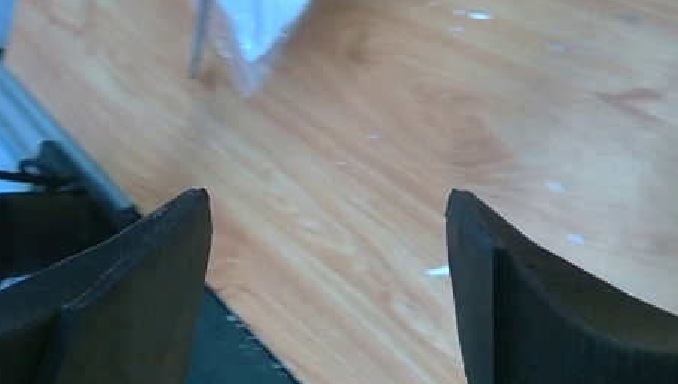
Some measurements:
Tell me how far into the scene the surface at (x=246, y=209) sits, measured from the camera. Roughly is fine. Answer in a sentence. The estimated depth of the surface at (x=246, y=209) from the camera is 383 mm.
Give me the depth of the surface at (x=546, y=60). Roughly is fine. Answer in a sentence. Seen from the camera, the surface at (x=546, y=60) lies at a depth of 249 mm.
Quick one: depth of the surface at (x=543, y=100)? Roughly is fine. Answer in a sentence. In this image, the depth of the surface at (x=543, y=100) is roughly 251 mm.
which is nearer, the surface at (x=653, y=18) or the surface at (x=177, y=210)
Answer in a sentence. When the surface at (x=653, y=18) and the surface at (x=177, y=210) are compared by distance to the camera, the closer is the surface at (x=177, y=210).
The surface at (x=494, y=305) is how far from the camera? Roughly is fine. Tell me briefly. The surface at (x=494, y=305) sits 100 mm from the camera.
